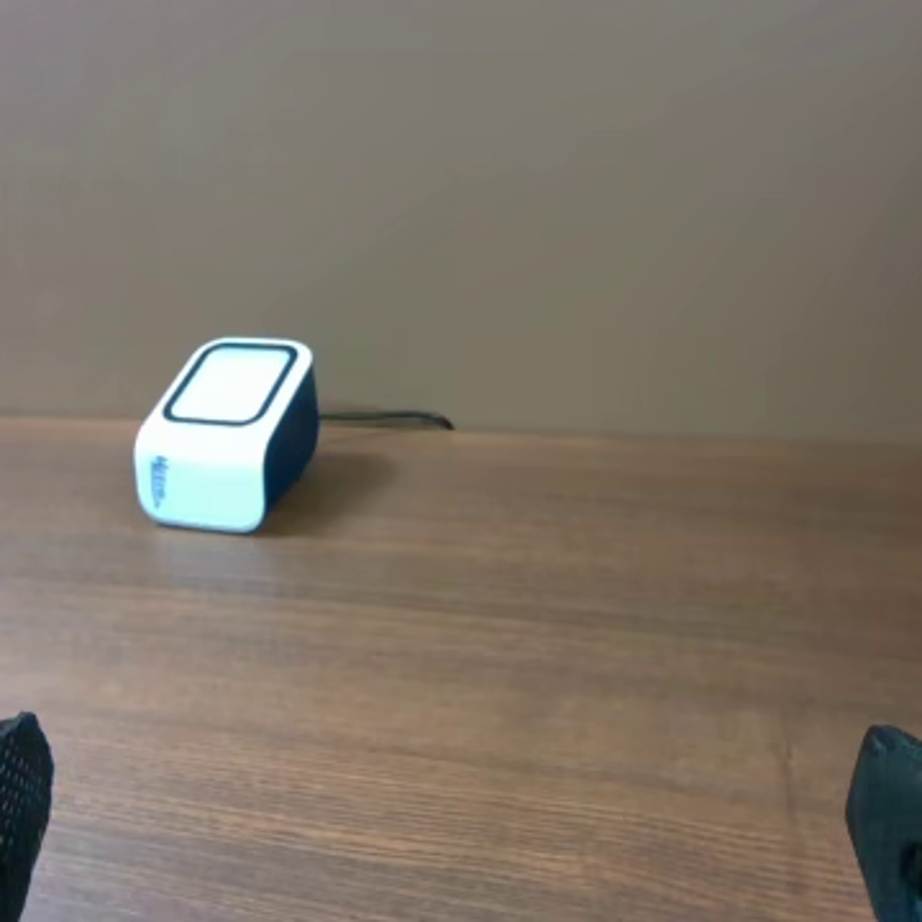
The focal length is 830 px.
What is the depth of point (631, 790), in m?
0.321
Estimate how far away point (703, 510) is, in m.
0.515
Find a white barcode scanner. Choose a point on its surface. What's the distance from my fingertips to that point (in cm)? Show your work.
Where the fingertips would meet: pixel (449, 763), depth ≈ 9.5 cm
White barcode scanner: pixel (234, 423), depth ≈ 50.7 cm
Forward = object depth - fingertip depth = 50.7 - 9.5 = 41.2 cm
Right of the fingertips ≈ -13.2 cm
Down from the fingertips ≈ -5.6 cm
Straight-line distance = √(forward² + right² + down²) = √(41.2² + (-13.2)² + (-5.6)²) = 43.6 cm
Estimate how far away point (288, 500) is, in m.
0.550
